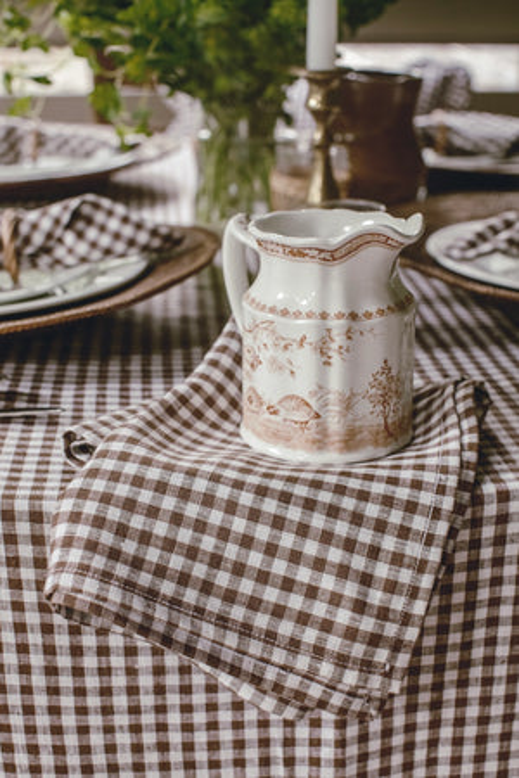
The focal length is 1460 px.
Q: Can you estimate how wide the ceramic pitcher at (324, 332) actually is?
A) 22 centimetres
B) 10 centimetres
A: B)
Q: Can you estimate how wide the folded linen napkin at (263, 542) actually is?
A) 23 centimetres
B) 12 centimetres
C) 7 centimetres
D) 41 centimetres
A: A)
Q: From where the camera stands, is the folded linen napkin at (263, 542) or the brass candlestick at (322, 133) closer?
A) the folded linen napkin
B) the brass candlestick
A: A)
Q: How long does the ceramic pitcher at (324, 332) measure from end to end?
A) 25 centimetres
B) 15 centimetres
C) 9 centimetres
D) 40 centimetres
A: B)
Q: I want to know how far the pitcher handle at (236, 263) is from the camera.
A) 94 centimetres
B) 40 centimetres
C) 27 centimetres
D) 61 centimetres
A: A)
Q: Measure the straight-line distance from the ceramic pitcher at (324, 332) to the folded linen napkin at (263, 542).
A) 13 centimetres
B) 34 centimetres
C) 21 centimetres
D) 8 centimetres
A: A)
Q: Tell me the distance from the viewpoint to the ceramic pitcher at (324, 332).
A) 86 centimetres
B) 52 centimetres
A: A)
Q: What is the length of the pitcher rim at (339, 235) at its widest or tallest, whichever is longer?
A) 5 centimetres
B) 10 centimetres
C) 15 centimetres
D) 7 centimetres
A: B)
